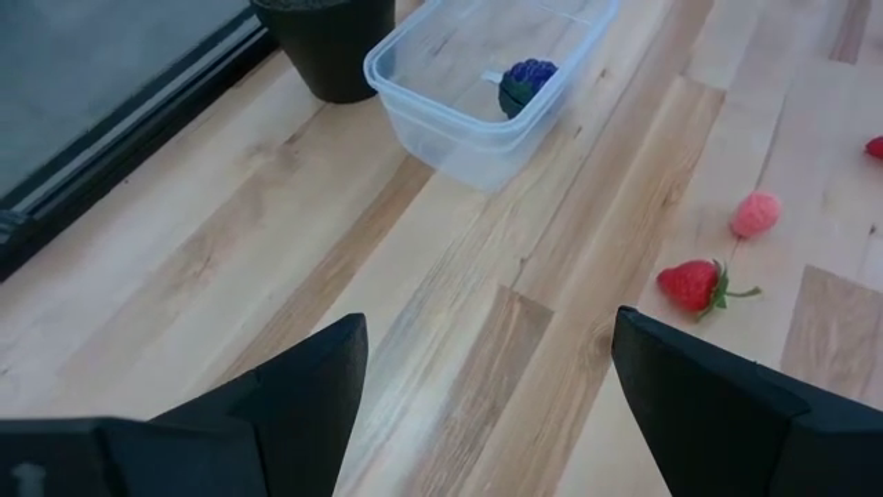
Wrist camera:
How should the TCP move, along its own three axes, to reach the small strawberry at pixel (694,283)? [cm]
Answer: 14.1 cm to the right, 5.5 cm down and 15.2 cm forward
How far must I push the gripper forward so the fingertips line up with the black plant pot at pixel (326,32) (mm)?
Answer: 263 mm
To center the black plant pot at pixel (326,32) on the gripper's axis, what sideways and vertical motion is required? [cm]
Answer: 9.8 cm to the left and 9.6 cm up
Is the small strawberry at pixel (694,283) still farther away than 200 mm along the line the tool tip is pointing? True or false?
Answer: false
